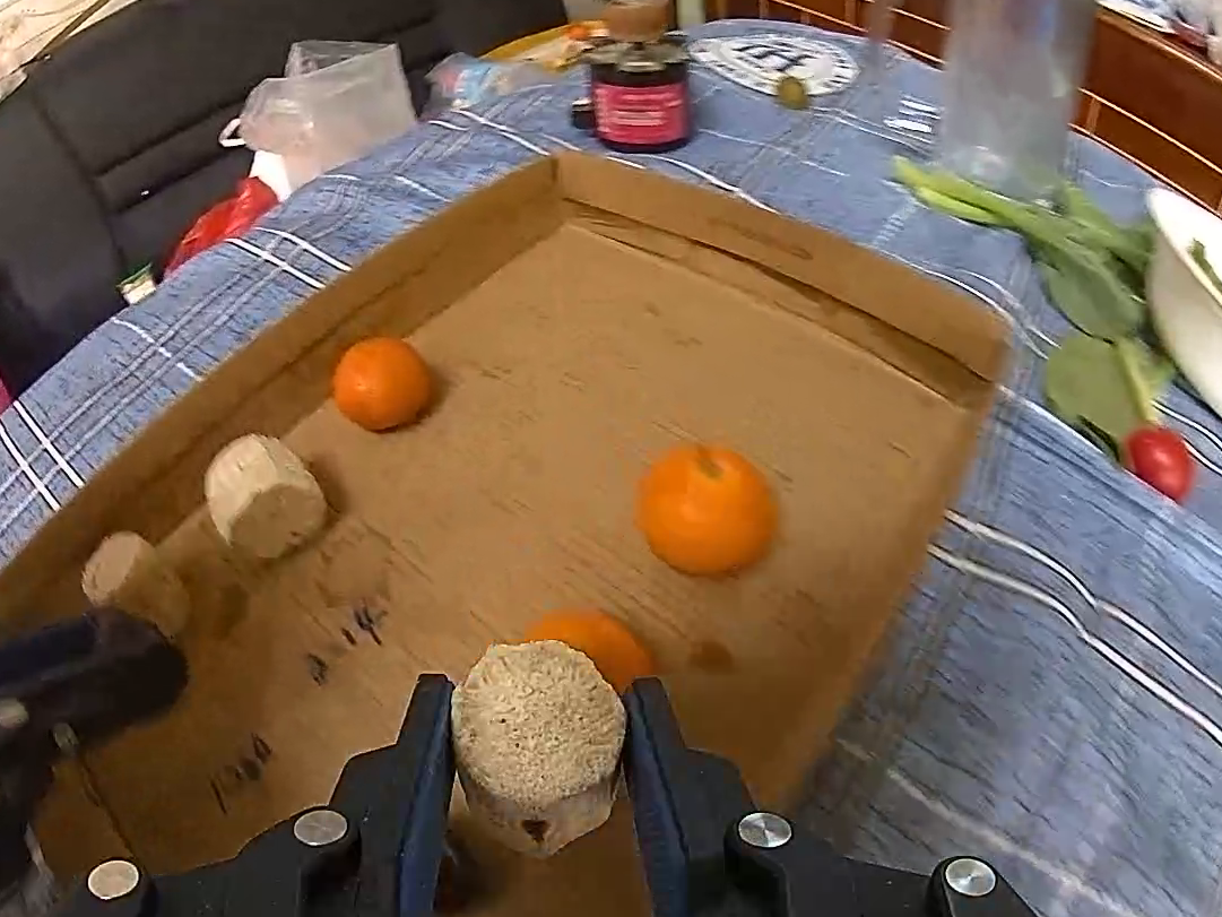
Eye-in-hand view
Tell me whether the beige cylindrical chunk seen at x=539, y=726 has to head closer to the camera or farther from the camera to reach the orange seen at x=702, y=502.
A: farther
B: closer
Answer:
A
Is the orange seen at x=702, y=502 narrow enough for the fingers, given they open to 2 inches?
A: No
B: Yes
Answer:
B
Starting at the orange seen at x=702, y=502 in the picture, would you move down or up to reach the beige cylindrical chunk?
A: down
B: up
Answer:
A
